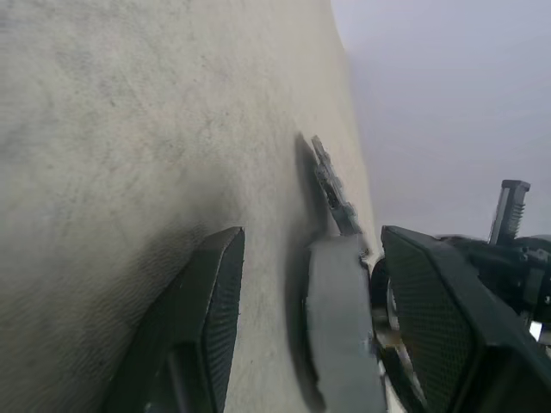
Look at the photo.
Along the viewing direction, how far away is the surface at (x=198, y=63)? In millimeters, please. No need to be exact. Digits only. 112
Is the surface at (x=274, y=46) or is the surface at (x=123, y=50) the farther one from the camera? surface at (x=274, y=46)
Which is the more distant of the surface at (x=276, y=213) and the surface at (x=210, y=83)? surface at (x=276, y=213)
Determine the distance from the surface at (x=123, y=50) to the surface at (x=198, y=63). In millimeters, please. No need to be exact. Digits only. 35
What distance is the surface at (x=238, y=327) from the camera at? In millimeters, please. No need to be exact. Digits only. 103
